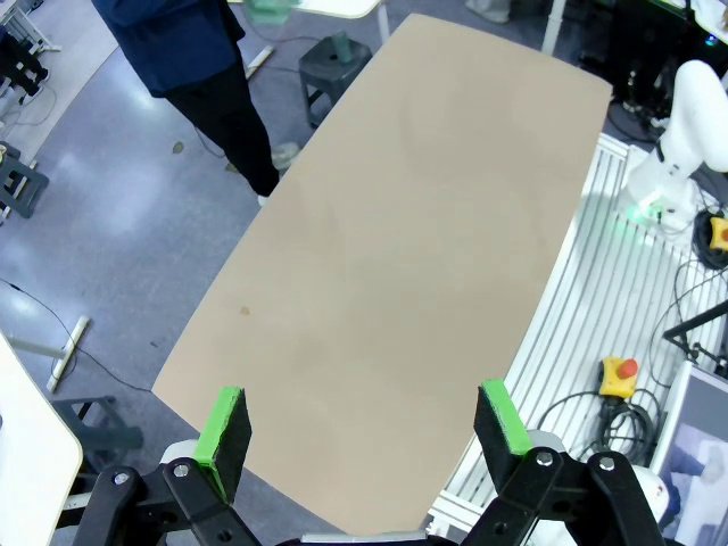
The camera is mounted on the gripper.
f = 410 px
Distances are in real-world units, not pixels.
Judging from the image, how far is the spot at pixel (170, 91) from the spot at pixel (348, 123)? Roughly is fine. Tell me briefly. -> ~58 centimeters
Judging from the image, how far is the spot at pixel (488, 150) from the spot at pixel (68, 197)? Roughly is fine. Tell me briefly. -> ~262 centimeters
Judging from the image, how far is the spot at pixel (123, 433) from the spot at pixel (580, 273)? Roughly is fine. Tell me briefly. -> ~185 centimeters
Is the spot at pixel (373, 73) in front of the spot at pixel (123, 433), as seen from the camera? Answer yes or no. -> yes
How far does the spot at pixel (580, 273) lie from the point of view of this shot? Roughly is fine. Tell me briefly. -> The spot at pixel (580, 273) sits about 87 centimeters away.
